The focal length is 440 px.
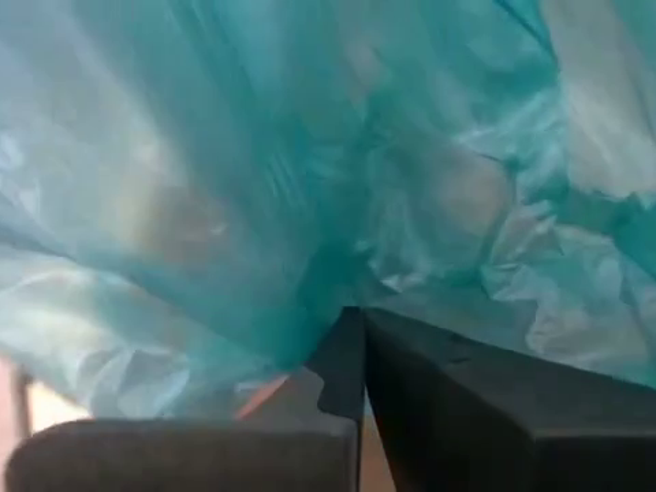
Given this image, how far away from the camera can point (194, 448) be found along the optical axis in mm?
36

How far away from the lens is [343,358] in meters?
0.077

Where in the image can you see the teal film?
[324, 321]

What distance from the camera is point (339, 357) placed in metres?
0.078

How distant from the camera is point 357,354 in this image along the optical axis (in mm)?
79

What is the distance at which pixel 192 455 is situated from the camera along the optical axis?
3.6 centimetres

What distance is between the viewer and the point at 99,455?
1.44 inches
